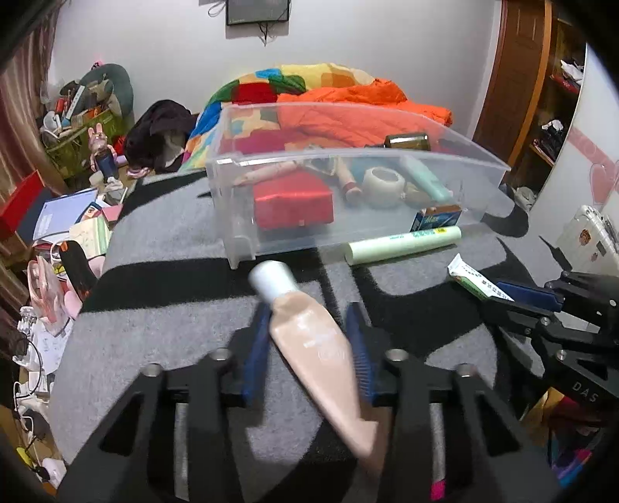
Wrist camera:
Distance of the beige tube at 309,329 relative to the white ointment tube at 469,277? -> Around 11.3 cm.
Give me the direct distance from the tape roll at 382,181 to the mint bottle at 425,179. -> Just about 3.6 cm.
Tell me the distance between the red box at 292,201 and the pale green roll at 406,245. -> roughly 8.6 cm
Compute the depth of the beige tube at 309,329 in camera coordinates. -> Roughly 11.0 cm.
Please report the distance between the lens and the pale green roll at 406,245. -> Roughly 15.9 cm from the viewpoint.
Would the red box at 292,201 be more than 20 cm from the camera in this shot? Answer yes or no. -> No.
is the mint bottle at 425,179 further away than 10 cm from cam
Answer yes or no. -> Yes.
